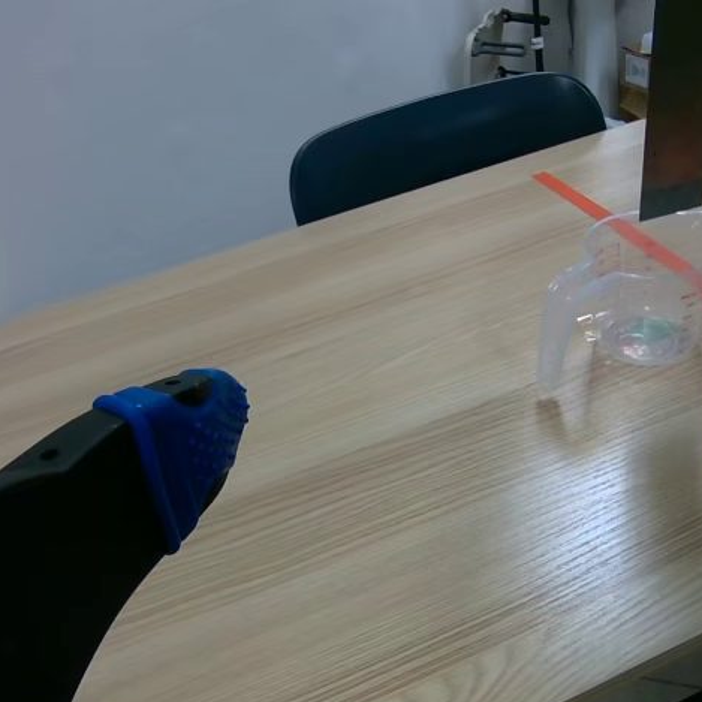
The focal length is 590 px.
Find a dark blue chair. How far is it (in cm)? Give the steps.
Position in the image: (443, 136)
Endpoints: (289, 184), (589, 90)
Span in the image = sqrt((589 - 289)^2 + (184 - 90)^2) = 314 px
Actual span: about 42.2 cm
Distance from the camera = focal length * actual span / span in the image = 590 * 42.2 / 314 = 79.3 cm
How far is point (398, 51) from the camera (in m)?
1.67
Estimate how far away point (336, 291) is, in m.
0.58
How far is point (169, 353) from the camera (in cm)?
54.7
